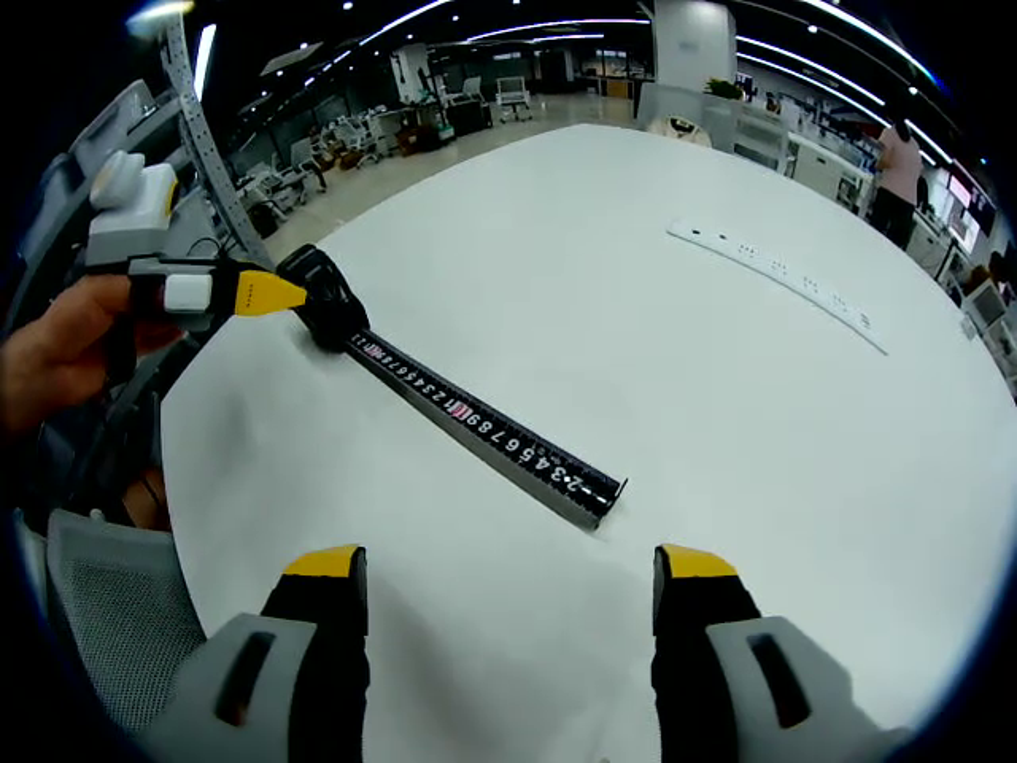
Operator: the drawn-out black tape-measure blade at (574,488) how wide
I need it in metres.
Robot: 0.027 metres.
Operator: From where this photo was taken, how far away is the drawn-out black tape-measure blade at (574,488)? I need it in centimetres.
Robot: 15.8 centimetres.
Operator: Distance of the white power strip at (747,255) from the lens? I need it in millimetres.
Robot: 283 millimetres.
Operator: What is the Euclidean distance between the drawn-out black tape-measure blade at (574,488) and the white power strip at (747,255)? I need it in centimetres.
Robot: 32.5 centimetres.
